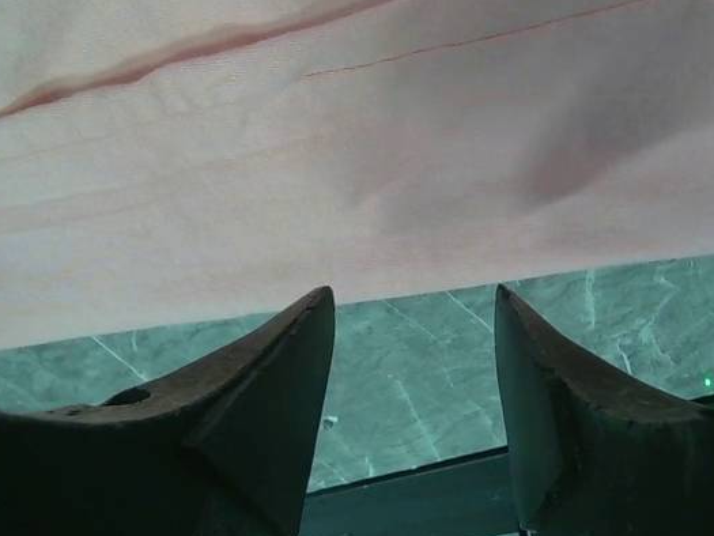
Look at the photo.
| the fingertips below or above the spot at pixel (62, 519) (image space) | Above. |
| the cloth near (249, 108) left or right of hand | Left. |
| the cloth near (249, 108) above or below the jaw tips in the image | Above. |
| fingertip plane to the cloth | 4.2 centimetres. |
